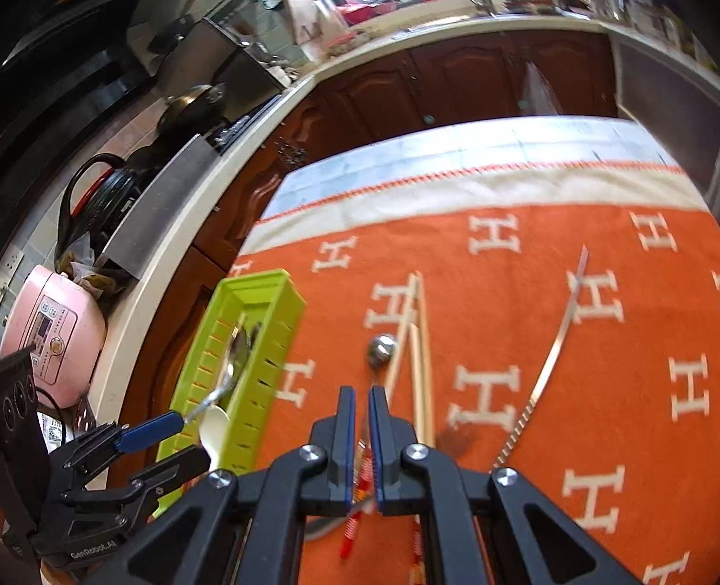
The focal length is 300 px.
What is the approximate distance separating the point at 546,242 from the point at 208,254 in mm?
536

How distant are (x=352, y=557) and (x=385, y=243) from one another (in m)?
0.289

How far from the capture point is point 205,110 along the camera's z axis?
63.8 cm

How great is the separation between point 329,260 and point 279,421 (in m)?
0.180

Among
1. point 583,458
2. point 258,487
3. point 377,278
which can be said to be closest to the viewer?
point 258,487

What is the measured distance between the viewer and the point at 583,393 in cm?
14.4

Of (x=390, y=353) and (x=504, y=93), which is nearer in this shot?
(x=390, y=353)

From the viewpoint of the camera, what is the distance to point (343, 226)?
0.353 metres

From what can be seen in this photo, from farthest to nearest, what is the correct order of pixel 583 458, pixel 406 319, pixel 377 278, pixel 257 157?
1. pixel 257 157
2. pixel 377 278
3. pixel 406 319
4. pixel 583 458

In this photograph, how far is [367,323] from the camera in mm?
258

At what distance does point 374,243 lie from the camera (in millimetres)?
311

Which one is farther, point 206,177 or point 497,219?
point 206,177

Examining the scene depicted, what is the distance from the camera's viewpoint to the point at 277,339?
264 mm

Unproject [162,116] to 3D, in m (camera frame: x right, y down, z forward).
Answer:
(-0.582, -0.544, 0.608)

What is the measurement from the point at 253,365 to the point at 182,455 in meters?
0.114

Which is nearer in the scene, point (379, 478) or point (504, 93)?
point (379, 478)

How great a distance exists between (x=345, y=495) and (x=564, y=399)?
0.165m

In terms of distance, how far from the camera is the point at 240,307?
13.82 inches

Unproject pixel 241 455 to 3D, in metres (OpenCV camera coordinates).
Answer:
(-0.104, 0.138, 0.210)

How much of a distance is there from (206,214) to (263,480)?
531mm

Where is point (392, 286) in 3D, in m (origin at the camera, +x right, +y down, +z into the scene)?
(0.030, -0.005, 0.268)

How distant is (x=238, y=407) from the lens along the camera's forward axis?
0.700ft

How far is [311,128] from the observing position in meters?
0.840
